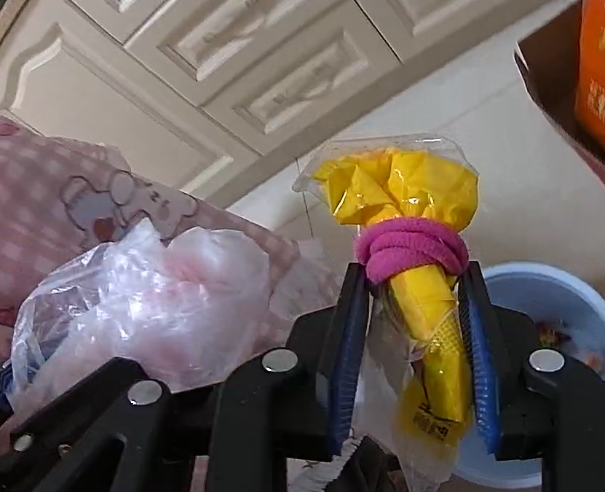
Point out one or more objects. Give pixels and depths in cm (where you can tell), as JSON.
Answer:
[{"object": "yellow wrapper", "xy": [418, 291], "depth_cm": 10.4}, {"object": "cardboard box", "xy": [550, 79], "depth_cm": 64.2}, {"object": "pink band", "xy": [411, 251]}, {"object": "light blue bin", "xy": [557, 320]}]

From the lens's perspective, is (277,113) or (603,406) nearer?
(603,406)

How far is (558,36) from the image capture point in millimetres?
593

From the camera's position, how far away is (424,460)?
10.0 cm

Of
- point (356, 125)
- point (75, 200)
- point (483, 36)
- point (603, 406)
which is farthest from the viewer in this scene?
point (356, 125)

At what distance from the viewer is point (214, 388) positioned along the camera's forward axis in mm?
87

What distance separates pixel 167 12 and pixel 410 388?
82.5 centimetres

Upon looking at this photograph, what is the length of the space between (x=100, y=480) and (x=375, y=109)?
1034 millimetres

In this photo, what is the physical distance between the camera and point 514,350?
0.275 feet

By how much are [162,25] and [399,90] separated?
0.548 metres

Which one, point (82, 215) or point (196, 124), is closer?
point (82, 215)

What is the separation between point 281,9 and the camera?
0.759 meters

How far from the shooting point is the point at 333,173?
12.6 centimetres

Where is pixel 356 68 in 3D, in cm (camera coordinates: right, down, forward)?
(10.6, -37.5, 89.9)

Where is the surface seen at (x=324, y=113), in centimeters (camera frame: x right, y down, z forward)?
(4.5, -30.1, 100.0)

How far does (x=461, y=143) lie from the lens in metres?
0.845

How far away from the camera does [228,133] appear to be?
100.8 cm

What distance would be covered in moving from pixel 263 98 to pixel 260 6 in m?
0.223
